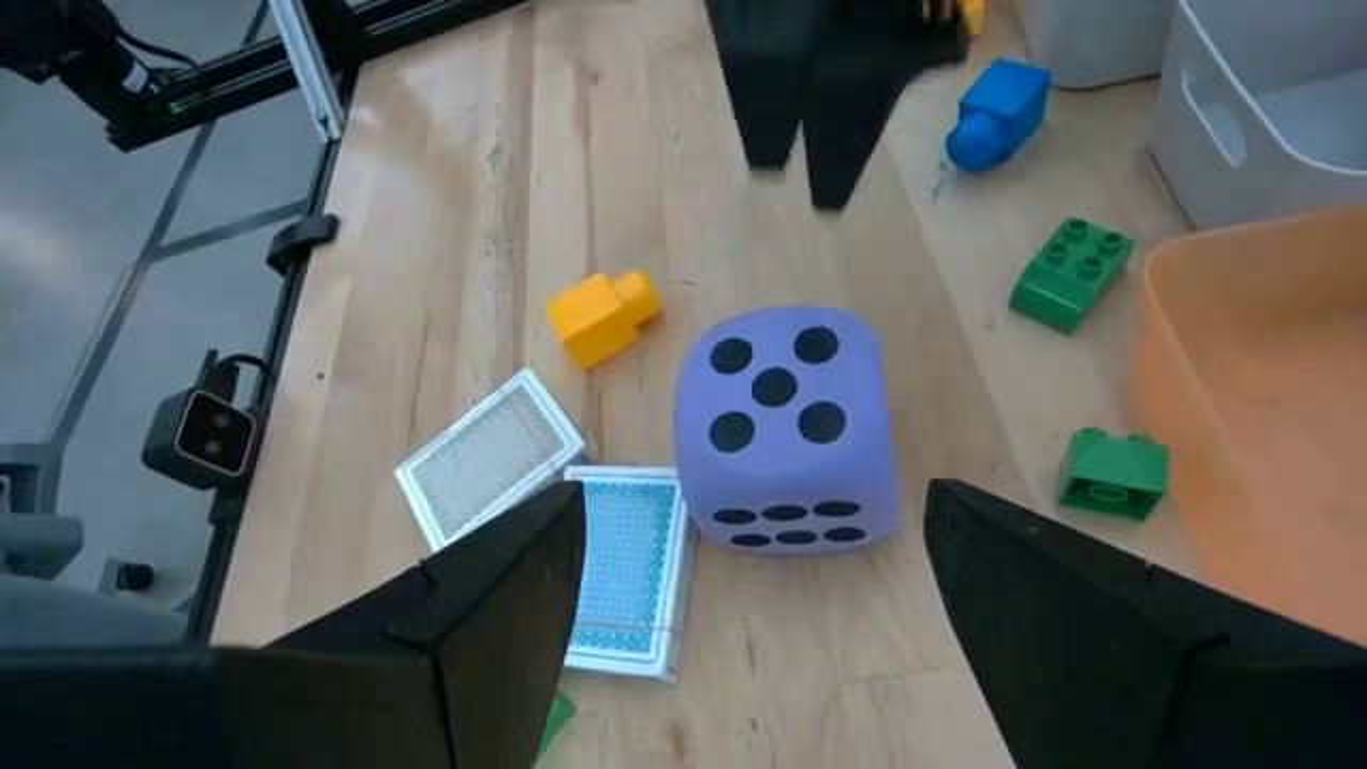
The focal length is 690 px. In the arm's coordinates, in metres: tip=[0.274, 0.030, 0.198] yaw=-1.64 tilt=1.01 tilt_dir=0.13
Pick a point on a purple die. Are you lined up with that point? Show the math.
Purple die: at (784, 460)
Spot straight below the gripper: (872, 719)
Error right in the picture: about -0.011 m
Error up in the picture: about 0.070 m
Picture right, in the arm's axes = (cos(yaw), sin(yaw)) = (cos(-1.64), sin(-1.64)) = (-0.069, -0.998)
Picture up, in the arm's axes = (-sin(yaw), cos(yaw)) = (0.998, -0.069)
Move = error right * picture right + error up * picture up = -0.011 * (-0.069, -0.998) + 0.070 * (0.998, -0.069) = (0.071, 0.006) m
New position = tip + move = (0.274, 0.030) + (0.071, 0.006) = (0.345, 0.036) m
Length of the move = sqrt(0.071^2 + 0.006^2) = 0.071 m
Lined up (within 0.02 m)? 0.071 >= 0.02, so no
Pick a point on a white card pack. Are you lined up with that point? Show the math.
White card pack: at (505, 449)
Spot straight below the gripper: (872, 719)
Error right in the picture: about -0.160 m
Error up in the picture: about 0.130 m
Picture right, in the arm's axes = (cos(yaw), sin(yaw)) = (cos(-1.64), sin(-1.64)) = (-0.069, -0.998)
Picture up, in the arm's axes = (-sin(yaw), cos(yaw)) = (0.998, -0.069)
Move = error right * picture right + error up * picture up = -0.160 * (-0.069, -0.998) + 0.130 * (0.998, -0.069) = (0.141, 0.151) m
New position = tip + move = (0.274, 0.030) + (0.141, 0.151) = (0.415, 0.181) m
Length of the move = sqrt(0.141^2 + 0.151^2) = 0.207 m
Lined up (within 0.02 m)? 0.207 >= 0.02, so no
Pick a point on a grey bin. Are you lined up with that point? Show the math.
Grey bin: at (1261, 127)
Spot straight below the gripper: (872, 719)
Error right in the picture: about 0.176 m
Error up in the picture: about 0.176 m
Picture right, in the arm's axes = (cos(yaw), sin(yaw)) = (cos(-1.64), sin(-1.64)) = (-0.069, -0.998)
Picture up, in the arm's axes = (-sin(yaw), cos(yaw)) = (0.998, -0.069)
Move = error right * picture right + error up * picture up = 0.176 * (-0.069, -0.998) + 0.176 * (0.998, -0.069) = (0.164, -0.188) m
New position = tip + move = (0.274, 0.030) + (0.164, -0.188) = (0.438, -0.158) m
Length of the move = sqrt(0.164^2 + (-0.188)^2) = 0.249 m
Lined up (within 0.02 m)? 0.249 >= 0.02, so no
